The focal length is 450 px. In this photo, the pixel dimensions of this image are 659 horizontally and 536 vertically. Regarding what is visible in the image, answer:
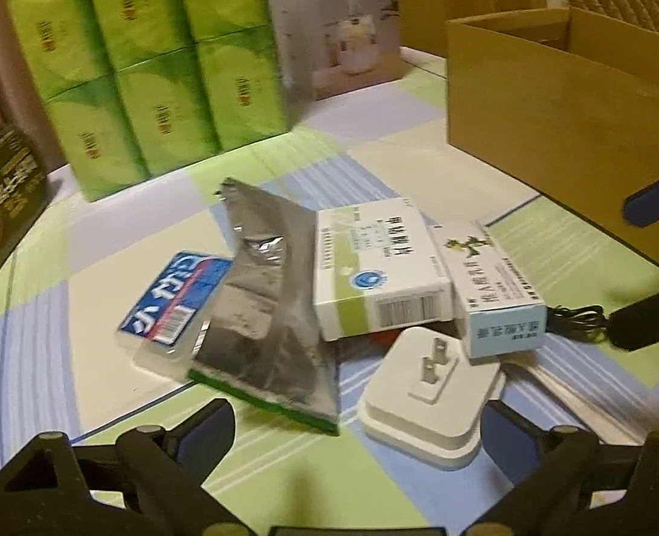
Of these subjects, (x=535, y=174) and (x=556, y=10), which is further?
(x=556, y=10)

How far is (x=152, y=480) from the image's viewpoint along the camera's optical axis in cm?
7.5

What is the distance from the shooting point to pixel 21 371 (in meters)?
0.28

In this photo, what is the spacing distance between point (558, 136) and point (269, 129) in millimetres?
304

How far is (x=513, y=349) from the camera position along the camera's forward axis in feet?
0.66

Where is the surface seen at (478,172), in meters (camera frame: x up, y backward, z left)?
(0.088, -0.390, -0.134)

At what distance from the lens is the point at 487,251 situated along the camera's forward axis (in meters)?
0.26

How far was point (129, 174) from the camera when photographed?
1.479 feet

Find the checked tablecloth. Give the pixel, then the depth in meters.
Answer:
(66,299), 0.336 meters

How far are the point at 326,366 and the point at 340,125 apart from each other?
1.085ft

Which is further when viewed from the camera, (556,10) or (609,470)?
(556,10)

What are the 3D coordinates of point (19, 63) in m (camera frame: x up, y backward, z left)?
(0.606, -0.984, 0.910)

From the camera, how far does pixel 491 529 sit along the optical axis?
5.8 centimetres

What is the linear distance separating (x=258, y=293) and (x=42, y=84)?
339 mm

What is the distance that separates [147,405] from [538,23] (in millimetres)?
502

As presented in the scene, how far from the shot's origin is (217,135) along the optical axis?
47.1 centimetres

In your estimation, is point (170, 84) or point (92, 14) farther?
point (170, 84)

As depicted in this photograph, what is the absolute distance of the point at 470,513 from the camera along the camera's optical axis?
18.0 cm
